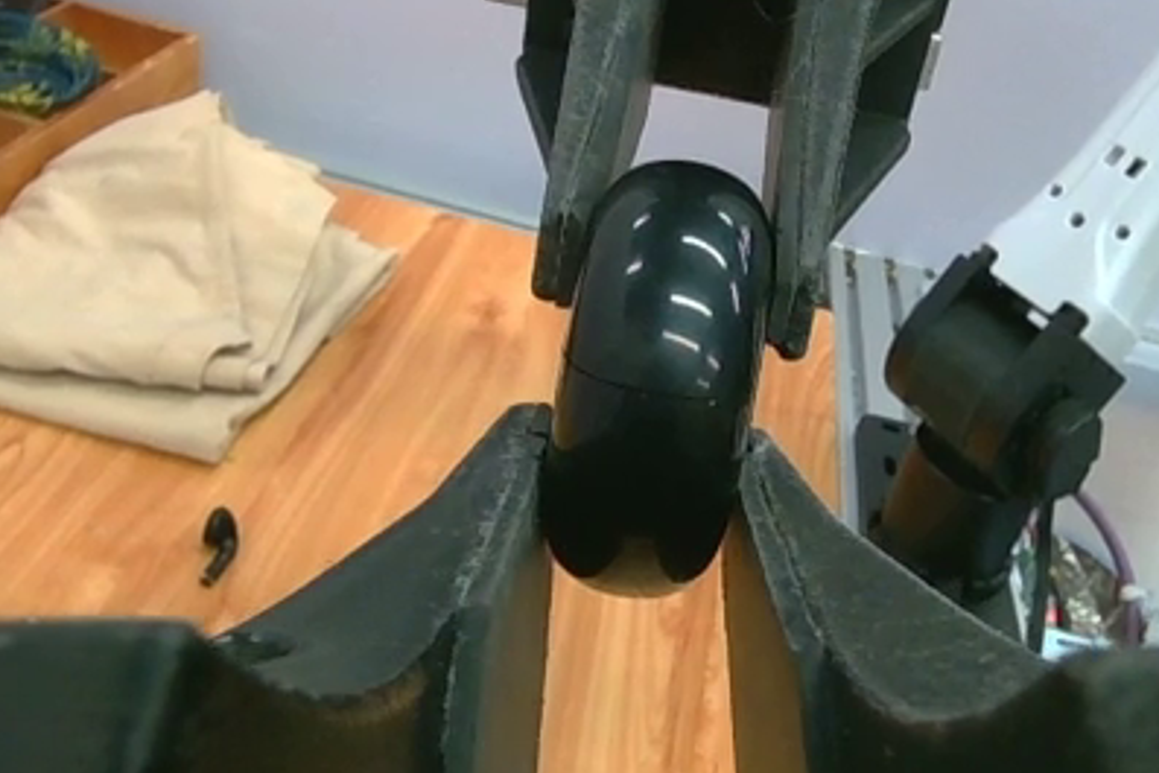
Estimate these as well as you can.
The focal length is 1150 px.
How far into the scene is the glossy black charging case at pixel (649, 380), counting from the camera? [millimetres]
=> Roughly 110 mm
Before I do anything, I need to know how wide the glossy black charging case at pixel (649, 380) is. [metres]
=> Roughly 0.019 m
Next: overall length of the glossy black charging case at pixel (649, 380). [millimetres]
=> Roughly 45 mm
